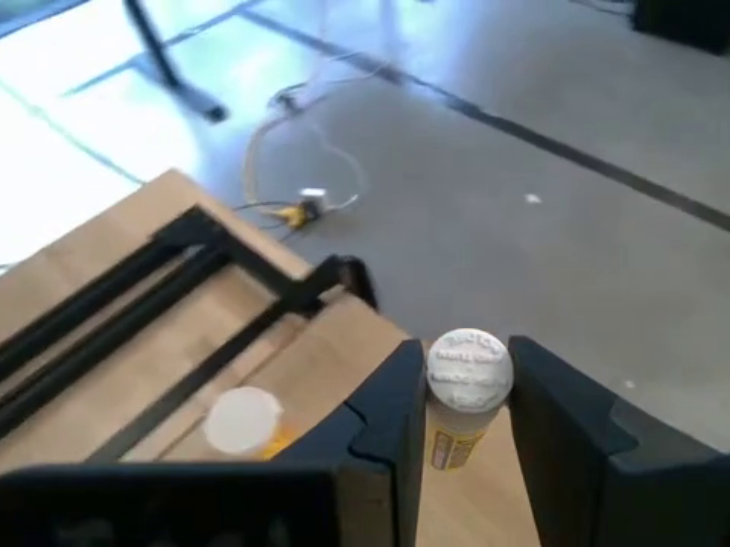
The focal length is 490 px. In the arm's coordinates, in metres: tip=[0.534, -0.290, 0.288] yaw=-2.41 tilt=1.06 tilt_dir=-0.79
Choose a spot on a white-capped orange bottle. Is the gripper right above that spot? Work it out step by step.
White-capped orange bottle: at (470, 371)
Spot straight below the gripper: (471, 358)
Error right in the image ~ 0.000 m
Error up in the image ~ -0.009 m
Image right, in the arm's axes = (cos(yaw), sin(yaw)) = (cos(-2.41), sin(-2.41)) = (-0.744, -0.668)
Image up, in the arm's axes = (-sin(yaw), cos(yaw)) = (0.668, -0.744)
Move = error right * image right + error up * image up = 0.000 * (-0.744, -0.668) + (-0.009) * (0.668, -0.744) = (-0.006, 0.007) m
New position = tip + move = (0.534, -0.290) + (-0.006, 0.007) = (0.528, -0.283) m
Length of the move = sqrt((-0.006)**2 + 0.007**2) = 0.009 m
Lined up (within 0.02 m)? 0.009 < 0.02, so yes
